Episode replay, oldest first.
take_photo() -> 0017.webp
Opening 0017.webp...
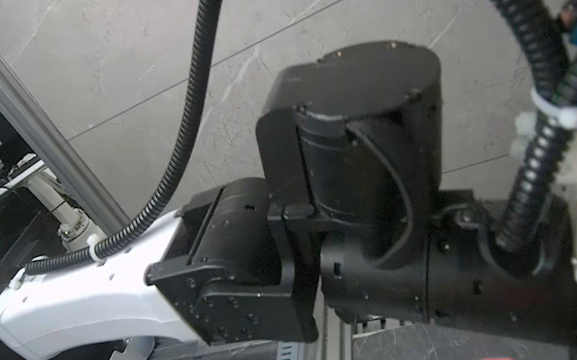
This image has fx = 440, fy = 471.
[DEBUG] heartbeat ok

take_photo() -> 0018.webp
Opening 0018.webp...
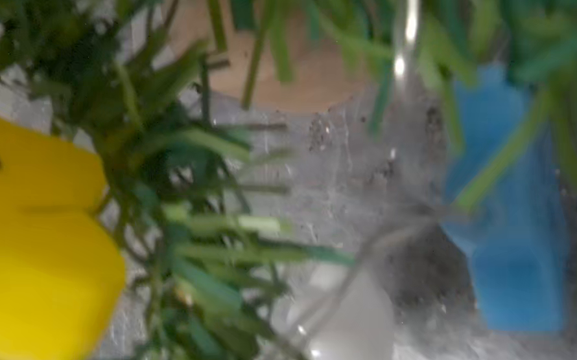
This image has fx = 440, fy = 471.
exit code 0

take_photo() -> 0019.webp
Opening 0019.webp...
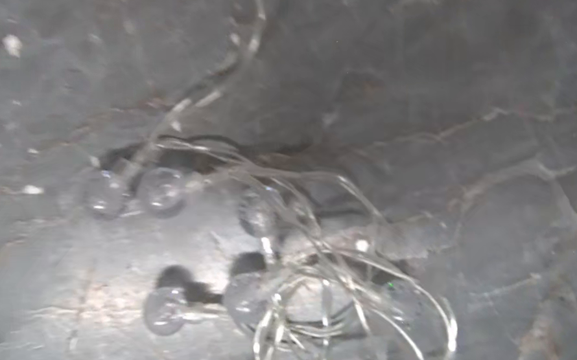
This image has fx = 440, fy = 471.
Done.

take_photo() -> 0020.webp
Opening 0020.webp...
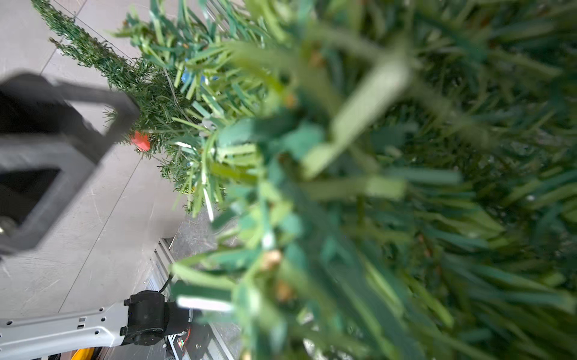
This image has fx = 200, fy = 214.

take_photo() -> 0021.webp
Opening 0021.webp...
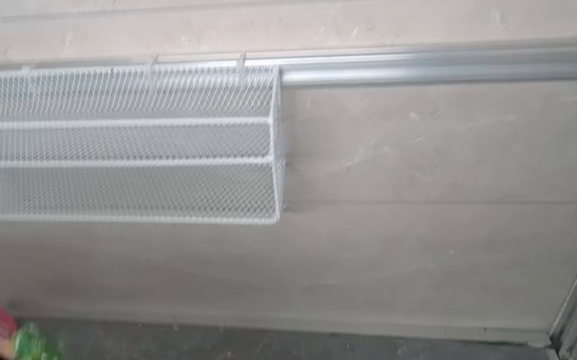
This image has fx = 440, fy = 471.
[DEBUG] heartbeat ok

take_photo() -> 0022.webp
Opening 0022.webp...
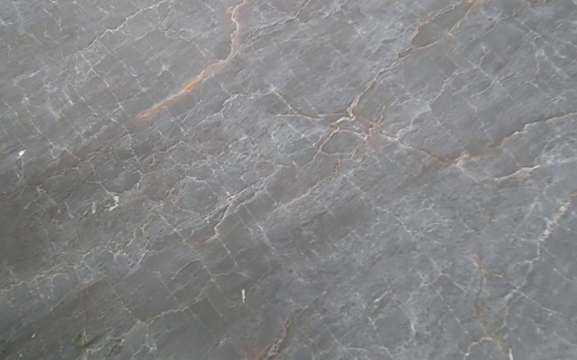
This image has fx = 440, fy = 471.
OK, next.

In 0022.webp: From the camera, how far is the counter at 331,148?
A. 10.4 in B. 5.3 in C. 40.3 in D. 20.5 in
A. 10.4 in
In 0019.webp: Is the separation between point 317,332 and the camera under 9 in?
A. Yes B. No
A. Yes
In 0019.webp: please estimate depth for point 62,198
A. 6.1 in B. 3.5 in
A. 6.1 in
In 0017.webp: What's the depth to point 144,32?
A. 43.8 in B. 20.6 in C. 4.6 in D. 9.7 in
B. 20.6 in
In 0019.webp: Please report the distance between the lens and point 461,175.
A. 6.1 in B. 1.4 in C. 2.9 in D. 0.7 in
A. 6.1 in
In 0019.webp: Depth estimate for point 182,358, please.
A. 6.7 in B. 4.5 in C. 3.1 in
A. 6.7 in
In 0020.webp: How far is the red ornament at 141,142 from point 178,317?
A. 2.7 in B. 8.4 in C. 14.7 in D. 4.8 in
C. 14.7 in
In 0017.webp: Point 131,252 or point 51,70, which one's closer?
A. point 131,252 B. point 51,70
A. point 131,252
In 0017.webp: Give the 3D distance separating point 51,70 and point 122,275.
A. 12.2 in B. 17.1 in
B. 17.1 in
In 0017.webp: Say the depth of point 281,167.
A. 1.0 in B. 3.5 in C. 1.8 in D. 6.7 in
D. 6.7 in
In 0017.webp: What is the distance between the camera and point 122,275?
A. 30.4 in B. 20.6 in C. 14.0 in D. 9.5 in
D. 9.5 in
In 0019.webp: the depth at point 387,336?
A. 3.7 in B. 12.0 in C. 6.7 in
C. 6.7 in
